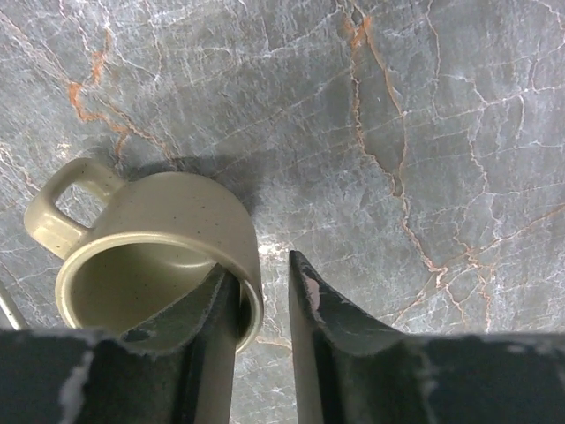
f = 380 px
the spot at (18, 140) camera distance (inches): 5.6
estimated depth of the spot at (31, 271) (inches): 7.0
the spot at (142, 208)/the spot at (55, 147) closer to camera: spot at (142, 208)
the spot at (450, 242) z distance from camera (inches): 7.3
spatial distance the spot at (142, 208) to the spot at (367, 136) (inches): 3.5
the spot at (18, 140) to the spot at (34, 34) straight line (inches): 1.7
